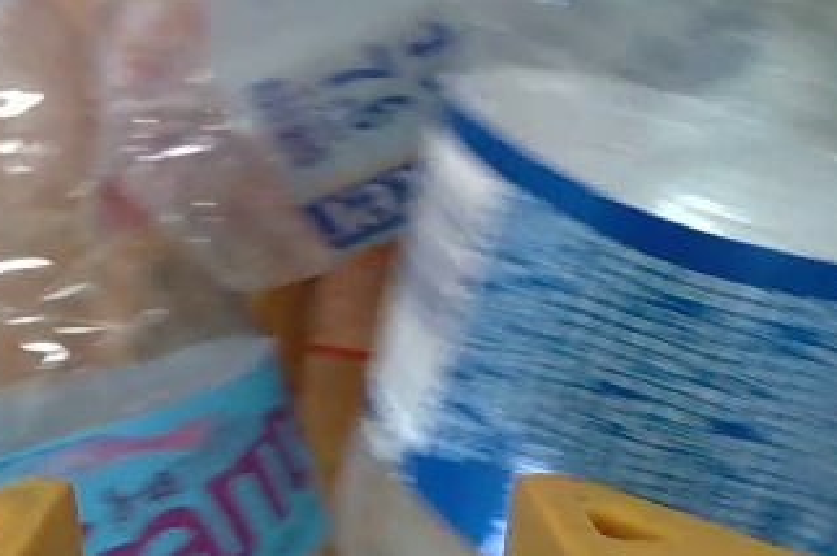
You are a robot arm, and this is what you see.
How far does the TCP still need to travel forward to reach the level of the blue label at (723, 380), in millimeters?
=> approximately 20 mm
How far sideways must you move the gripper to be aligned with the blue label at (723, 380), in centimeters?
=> right: 4.7 cm
